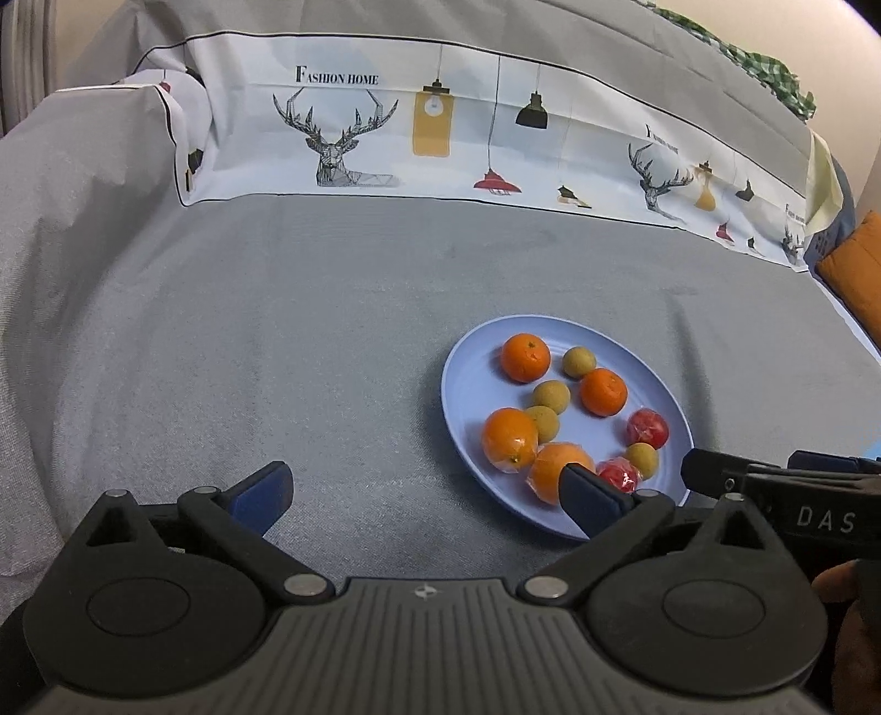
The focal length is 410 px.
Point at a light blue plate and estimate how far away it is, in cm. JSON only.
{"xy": [475, 385], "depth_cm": 29.6}
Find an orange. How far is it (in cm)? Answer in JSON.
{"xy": [524, 353], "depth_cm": 29.4}
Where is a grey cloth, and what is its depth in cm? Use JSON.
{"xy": [179, 348], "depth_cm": 26.9}
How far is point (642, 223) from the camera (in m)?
0.64
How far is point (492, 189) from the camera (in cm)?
59.1
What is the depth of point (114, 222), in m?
0.26
